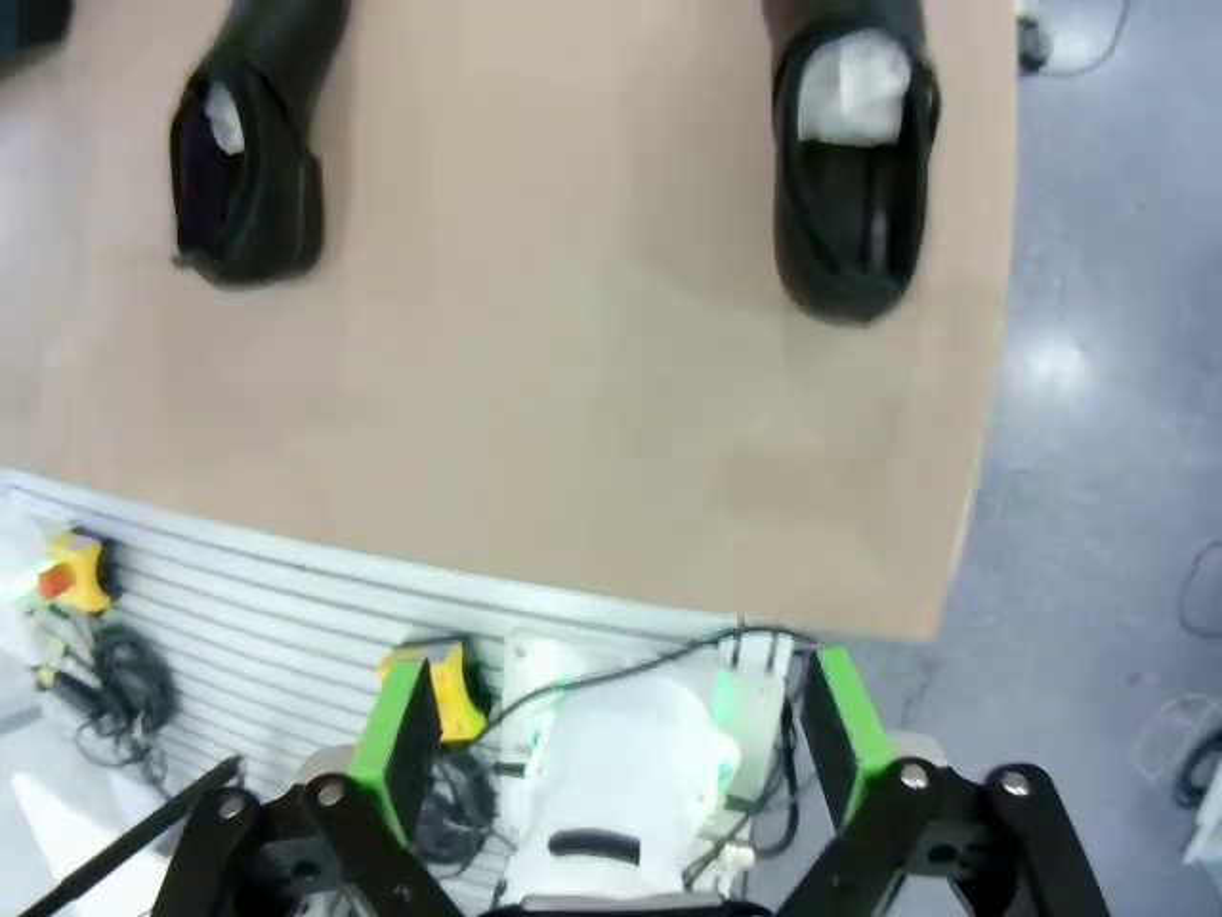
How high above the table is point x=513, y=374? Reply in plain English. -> Its height is 0.0 cm.
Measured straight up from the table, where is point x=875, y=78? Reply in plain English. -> Its height is 7.9 cm.
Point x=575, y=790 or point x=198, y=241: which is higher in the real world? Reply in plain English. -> It's point x=198, y=241.
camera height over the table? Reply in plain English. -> The camera is at 37.9 cm.
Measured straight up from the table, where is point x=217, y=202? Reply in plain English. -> Its height is 5.8 cm.
